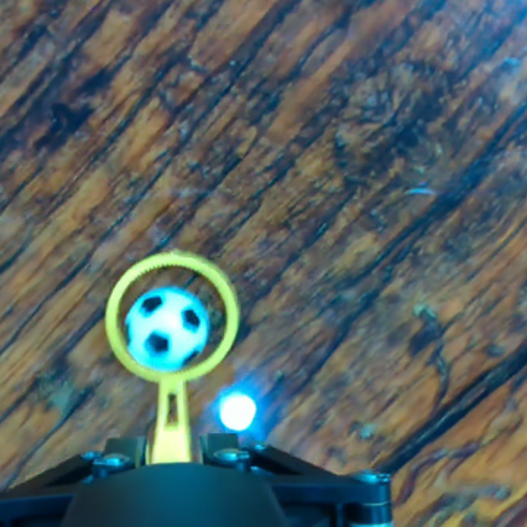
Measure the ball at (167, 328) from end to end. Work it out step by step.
True size ≈ 3.4 cm
Endpoints: (167, 287), (167, 371)
Apparent size = 371 − 287 = 84 px
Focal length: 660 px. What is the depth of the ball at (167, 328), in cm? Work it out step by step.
Distance = focal length × true size / apparent size = 660 × 3.4 / 84 = 26.7 cm
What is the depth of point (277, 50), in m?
0.292
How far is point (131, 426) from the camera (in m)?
0.304
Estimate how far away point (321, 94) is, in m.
0.295
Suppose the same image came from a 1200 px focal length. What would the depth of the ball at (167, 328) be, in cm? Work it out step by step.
Distance = focal length × true size / apparent size = 1200 × 3.4 / 84 = 48.6 cm
